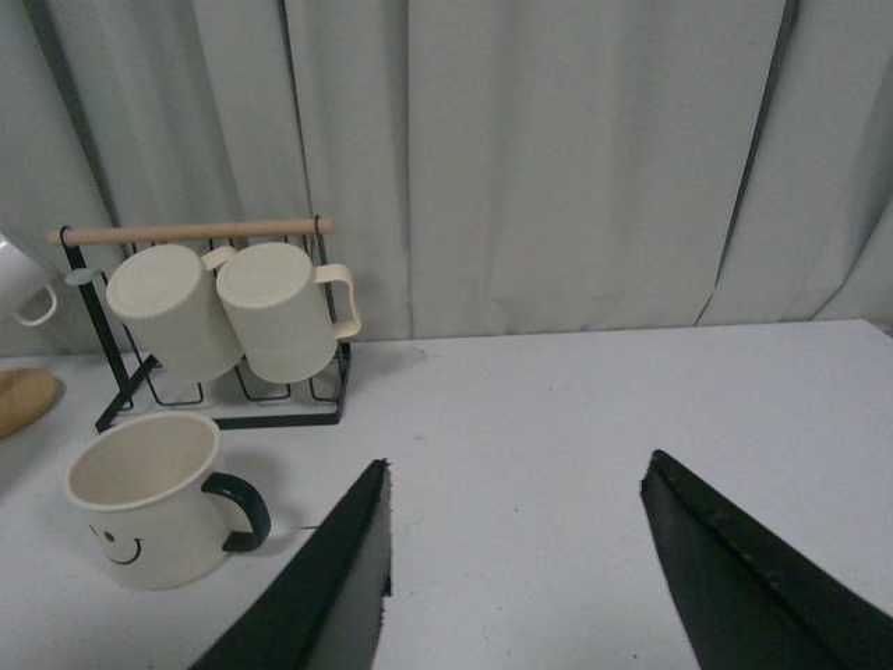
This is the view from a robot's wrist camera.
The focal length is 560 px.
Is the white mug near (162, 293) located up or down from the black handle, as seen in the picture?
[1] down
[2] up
2
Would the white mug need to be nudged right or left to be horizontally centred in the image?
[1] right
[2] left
1
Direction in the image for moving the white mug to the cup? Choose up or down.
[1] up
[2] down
2
